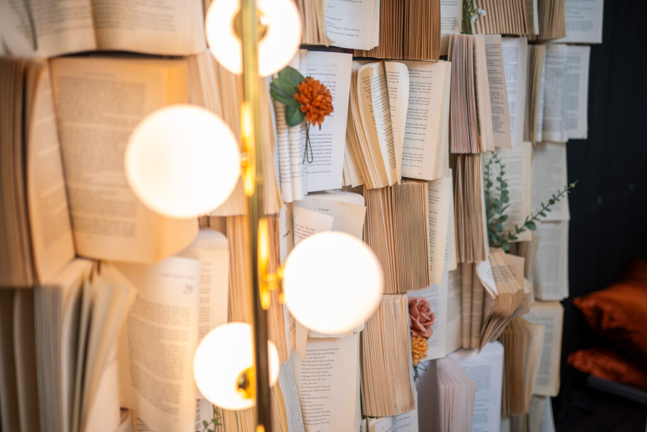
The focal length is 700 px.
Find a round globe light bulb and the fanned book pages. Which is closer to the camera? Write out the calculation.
Round globe light bulb: pixel (182, 161), depth ≈ 57.8 cm
Fanned book pages: pixel (386, 360), depth ≈ 106.4 cm
Comparison: 57.8 < 106.4
Closer: round globe light bulb
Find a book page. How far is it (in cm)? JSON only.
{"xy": [47, 187], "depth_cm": 67.0}
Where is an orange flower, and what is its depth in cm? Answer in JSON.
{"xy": [314, 100], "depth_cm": 85.7}
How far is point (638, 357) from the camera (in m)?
1.443
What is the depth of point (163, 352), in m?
0.762
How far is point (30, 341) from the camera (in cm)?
68.4
